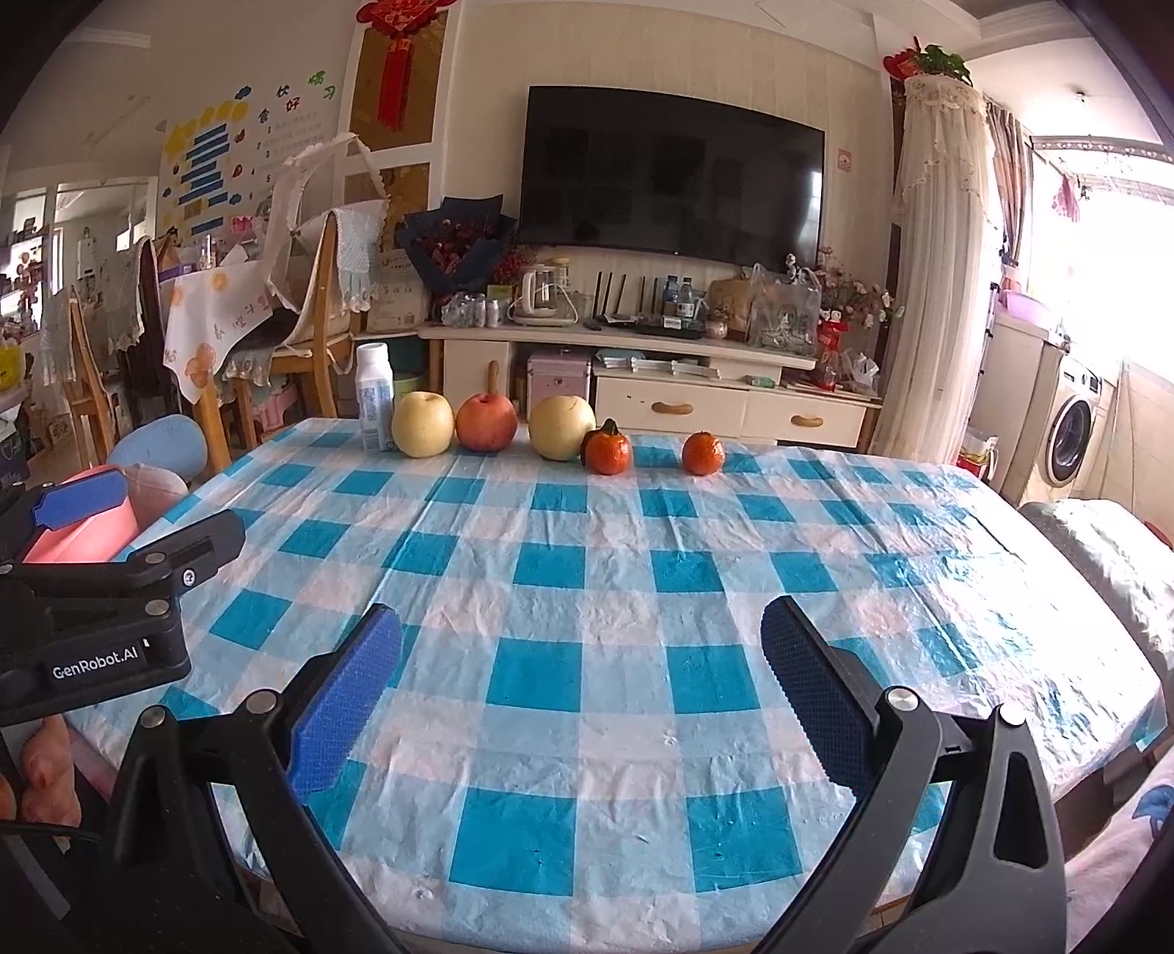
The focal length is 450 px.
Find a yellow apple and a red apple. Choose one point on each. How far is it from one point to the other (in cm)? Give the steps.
Yellow apple: at (422, 419), depth ≈ 49.5 cm
Red apple: at (486, 419), depth ≈ 52.2 cm
Offset in the image plane ≈ 7.2 cm
Depth offset = 52.2 - 49.5 = 2.7 cm
Straight-line distance = √(offset in the image plane² + depth offset²) = √(7.2² + 2.7²) = 7.7 cm
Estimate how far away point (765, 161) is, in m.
1.343
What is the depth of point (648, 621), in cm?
30.4
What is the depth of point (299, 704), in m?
0.066
